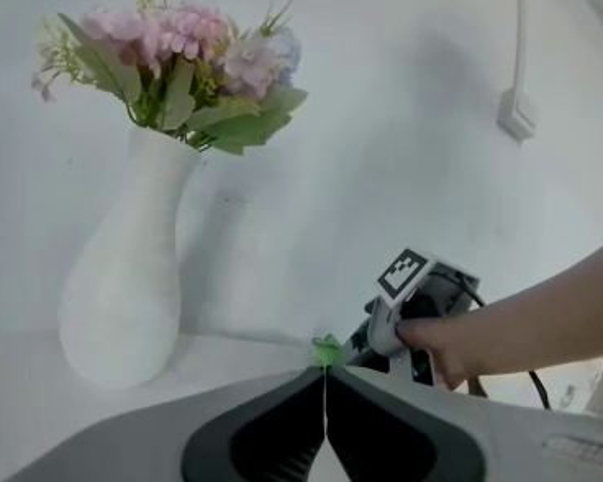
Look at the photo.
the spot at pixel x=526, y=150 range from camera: 16.5 inches
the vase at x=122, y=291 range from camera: 6.2 inches
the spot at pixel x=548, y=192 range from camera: 17.1 inches
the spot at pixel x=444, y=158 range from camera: 15.8 inches
